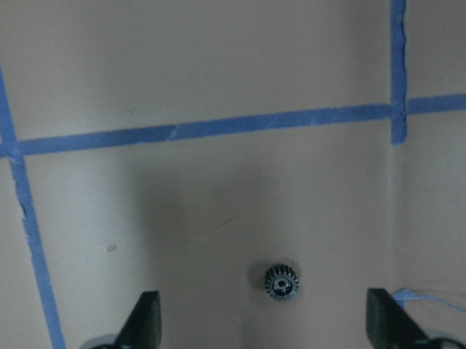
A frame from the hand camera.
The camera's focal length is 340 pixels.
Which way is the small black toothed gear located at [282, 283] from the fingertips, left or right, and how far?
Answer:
1.9 centimeters to the right
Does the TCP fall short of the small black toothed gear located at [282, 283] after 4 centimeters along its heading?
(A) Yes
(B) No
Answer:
(A) Yes
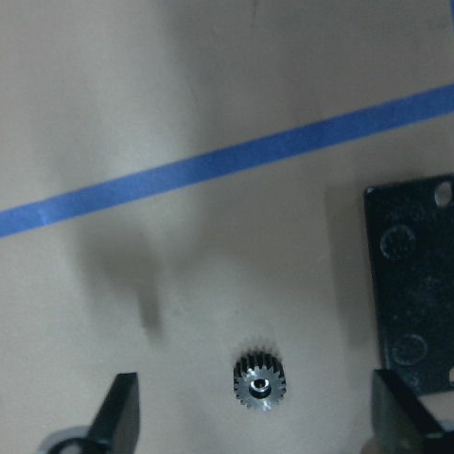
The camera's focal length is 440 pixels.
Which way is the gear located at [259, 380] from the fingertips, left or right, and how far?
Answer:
0.4 centimeters to the right
